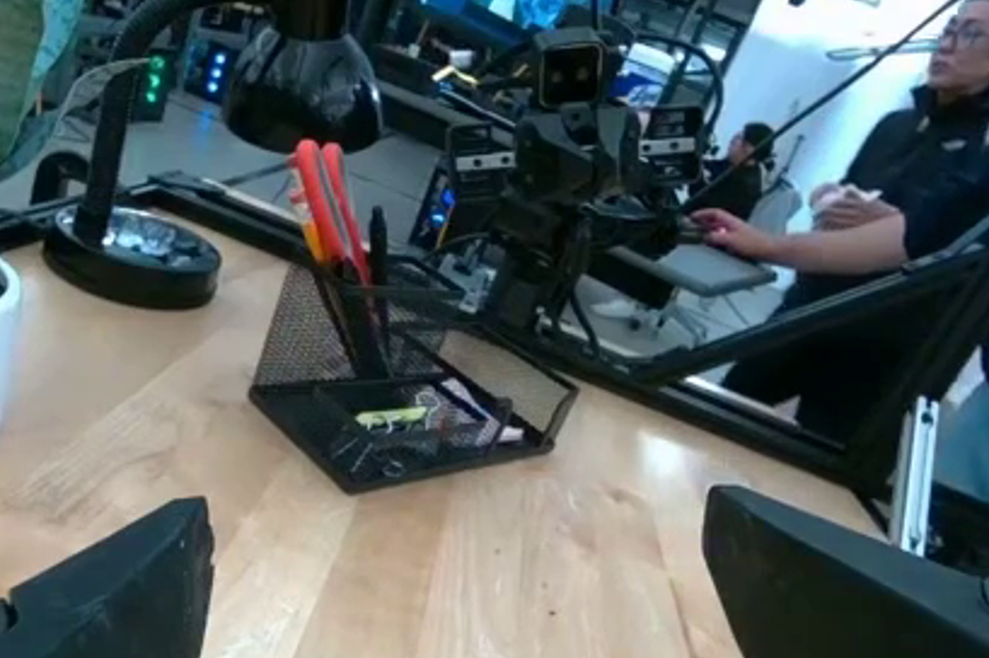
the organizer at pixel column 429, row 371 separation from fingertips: 40.8 cm.
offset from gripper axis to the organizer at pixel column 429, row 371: Right: 1.9 cm, down: 11.5 cm.
